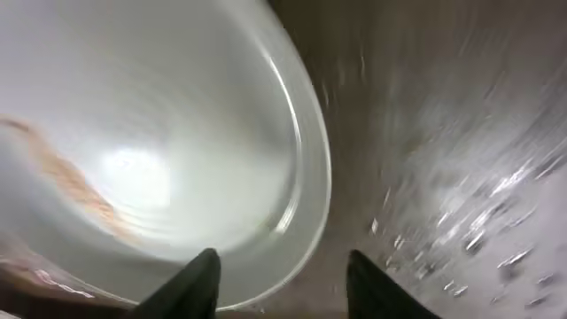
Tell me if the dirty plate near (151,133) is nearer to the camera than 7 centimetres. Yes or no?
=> no
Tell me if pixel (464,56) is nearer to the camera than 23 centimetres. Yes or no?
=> yes
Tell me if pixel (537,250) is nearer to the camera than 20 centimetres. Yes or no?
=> yes
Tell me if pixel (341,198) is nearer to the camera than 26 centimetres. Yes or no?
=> yes
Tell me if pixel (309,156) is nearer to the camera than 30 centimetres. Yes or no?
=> yes
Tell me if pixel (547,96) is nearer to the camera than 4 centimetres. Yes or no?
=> no
